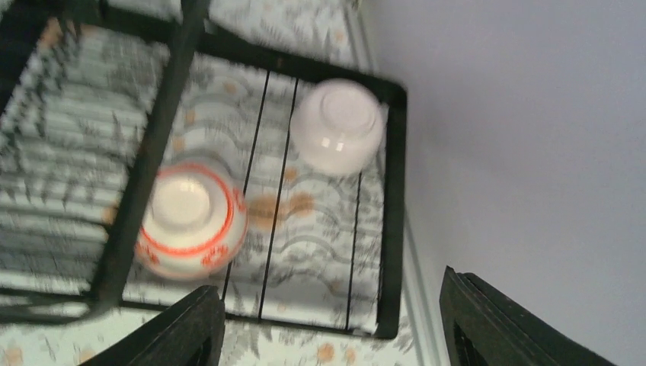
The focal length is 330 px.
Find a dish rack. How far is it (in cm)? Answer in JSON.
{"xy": [41, 255], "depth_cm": 30.7}
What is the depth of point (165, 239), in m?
0.27
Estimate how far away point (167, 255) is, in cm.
27.5
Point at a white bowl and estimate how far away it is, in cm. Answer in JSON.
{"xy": [337, 118], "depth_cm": 34.4}
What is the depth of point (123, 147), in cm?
35.4
